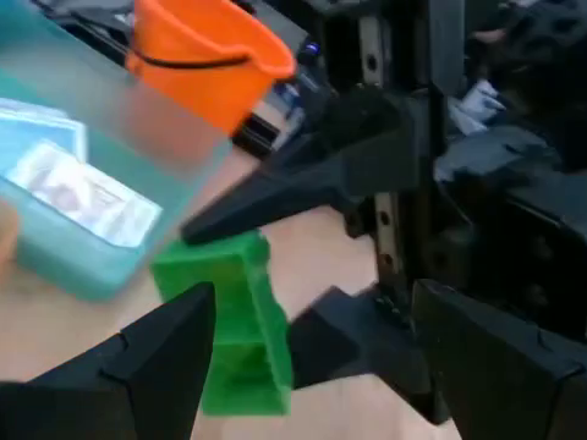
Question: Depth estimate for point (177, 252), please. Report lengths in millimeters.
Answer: The camera is 120 millimeters from point (177, 252).

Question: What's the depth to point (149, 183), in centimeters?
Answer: It's 35.6 centimeters away.

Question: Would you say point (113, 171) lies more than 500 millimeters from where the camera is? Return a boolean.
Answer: false

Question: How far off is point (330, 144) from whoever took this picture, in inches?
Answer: It's roughly 5.9 inches from the lens.

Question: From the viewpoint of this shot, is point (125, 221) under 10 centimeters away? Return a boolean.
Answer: false

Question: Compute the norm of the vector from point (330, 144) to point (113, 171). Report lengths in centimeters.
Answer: I get 25.7 centimeters.

